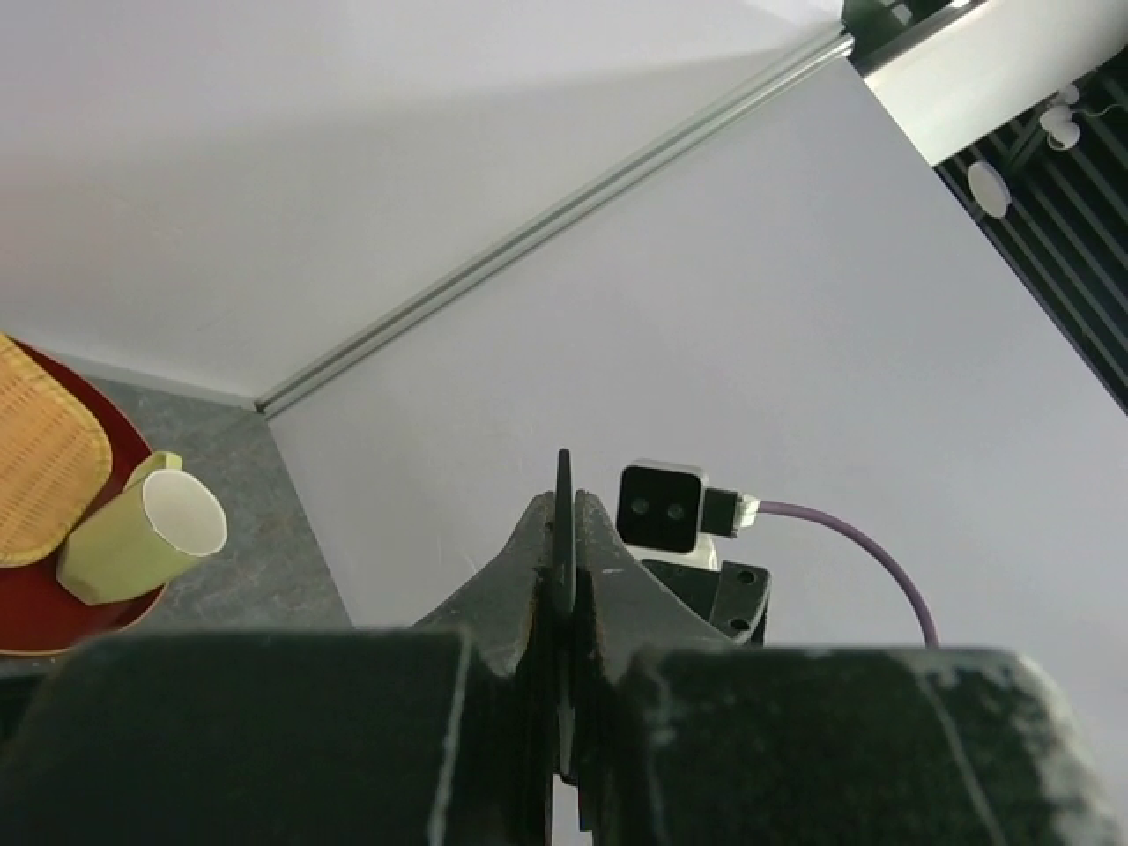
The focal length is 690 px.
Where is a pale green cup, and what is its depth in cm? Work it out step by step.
Location: (141, 529)
Endpoints: (106, 506), (175, 576)
Apparent size = √((175 - 106)² + (576 - 506)²) = 98 px
Actual size ≈ 7.7 cm
Distance = focal length × actual size / apparent size = 690 × 7.7 / 98 = 54.2 cm
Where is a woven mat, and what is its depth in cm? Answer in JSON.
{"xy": [36, 450], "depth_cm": 58.9}
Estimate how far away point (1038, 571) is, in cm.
74.5
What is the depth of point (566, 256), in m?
0.941
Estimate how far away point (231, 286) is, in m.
0.756
